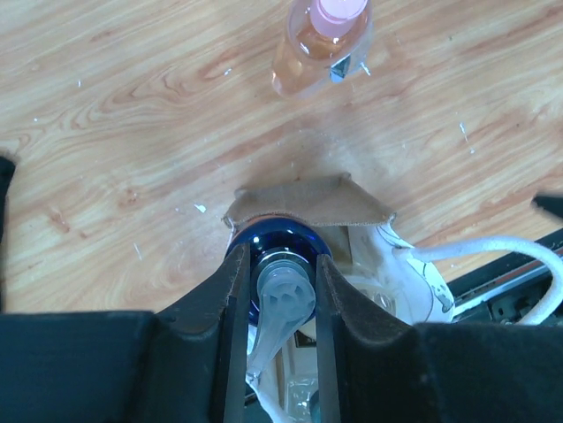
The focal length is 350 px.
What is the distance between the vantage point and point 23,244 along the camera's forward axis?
0.41 metres

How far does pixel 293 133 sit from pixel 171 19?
0.599 feet

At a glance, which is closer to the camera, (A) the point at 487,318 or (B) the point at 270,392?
(B) the point at 270,392

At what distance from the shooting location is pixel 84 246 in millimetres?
416

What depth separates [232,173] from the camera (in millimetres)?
411

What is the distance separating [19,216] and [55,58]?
18.5 centimetres

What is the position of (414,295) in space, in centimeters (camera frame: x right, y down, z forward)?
(13.1, 8.2, 33.4)

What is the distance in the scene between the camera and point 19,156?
0.40m

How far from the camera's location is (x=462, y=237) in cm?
43.8

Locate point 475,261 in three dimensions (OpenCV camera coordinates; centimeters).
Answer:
(25.5, 6.5, 44.4)

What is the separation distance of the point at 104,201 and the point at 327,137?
274 mm

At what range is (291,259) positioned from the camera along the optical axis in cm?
14.9

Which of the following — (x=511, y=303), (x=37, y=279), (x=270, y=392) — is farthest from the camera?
(x=511, y=303)

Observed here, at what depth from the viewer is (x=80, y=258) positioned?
1.370 ft

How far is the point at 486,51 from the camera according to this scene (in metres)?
0.40

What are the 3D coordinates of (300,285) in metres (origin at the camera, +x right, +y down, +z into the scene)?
(0.008, 0.030, 0.138)

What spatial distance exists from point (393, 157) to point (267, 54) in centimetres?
19.1

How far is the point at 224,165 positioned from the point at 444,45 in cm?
29.4

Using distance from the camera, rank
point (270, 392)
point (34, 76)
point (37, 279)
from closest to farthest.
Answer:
point (270, 392)
point (34, 76)
point (37, 279)

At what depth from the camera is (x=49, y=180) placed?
0.40m

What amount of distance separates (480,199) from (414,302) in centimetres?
18.5

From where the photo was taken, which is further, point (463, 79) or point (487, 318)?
point (487, 318)

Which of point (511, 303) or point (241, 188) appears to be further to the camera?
point (511, 303)
